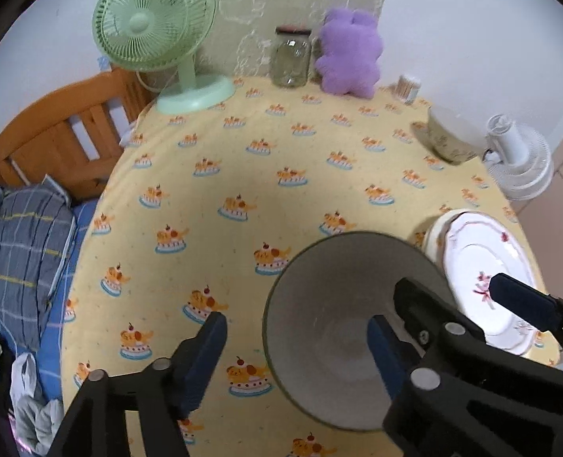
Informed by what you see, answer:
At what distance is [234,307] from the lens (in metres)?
0.21

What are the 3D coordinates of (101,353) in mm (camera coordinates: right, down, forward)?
(-187, 119, 172)

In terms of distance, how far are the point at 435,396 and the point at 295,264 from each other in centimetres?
11.3

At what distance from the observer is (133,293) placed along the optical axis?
0.695 feet

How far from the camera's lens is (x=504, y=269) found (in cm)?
20.9

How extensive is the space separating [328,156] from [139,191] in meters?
0.27

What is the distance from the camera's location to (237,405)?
16.1cm

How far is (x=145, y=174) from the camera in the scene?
1.003 ft

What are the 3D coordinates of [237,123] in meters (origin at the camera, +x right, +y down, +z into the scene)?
(-0.074, -0.177, 0.376)

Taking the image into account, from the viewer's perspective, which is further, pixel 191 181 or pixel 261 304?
pixel 191 181

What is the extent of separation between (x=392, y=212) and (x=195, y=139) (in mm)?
307

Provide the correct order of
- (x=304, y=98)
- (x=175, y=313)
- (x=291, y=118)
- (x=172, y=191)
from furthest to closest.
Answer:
(x=304, y=98), (x=291, y=118), (x=172, y=191), (x=175, y=313)

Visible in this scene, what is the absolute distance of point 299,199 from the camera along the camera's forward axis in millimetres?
285

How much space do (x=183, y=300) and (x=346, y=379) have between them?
161 mm

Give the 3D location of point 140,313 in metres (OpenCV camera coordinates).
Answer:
(-0.141, 0.080, 0.201)

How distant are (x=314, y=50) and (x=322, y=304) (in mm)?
562

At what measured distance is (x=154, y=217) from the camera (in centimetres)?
26.5

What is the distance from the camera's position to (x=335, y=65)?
41.1cm

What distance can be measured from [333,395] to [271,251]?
0.15 meters

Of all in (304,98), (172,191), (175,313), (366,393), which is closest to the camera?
(366,393)

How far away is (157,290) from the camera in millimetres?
216

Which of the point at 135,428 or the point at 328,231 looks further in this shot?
the point at 328,231

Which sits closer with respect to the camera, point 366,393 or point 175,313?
point 366,393
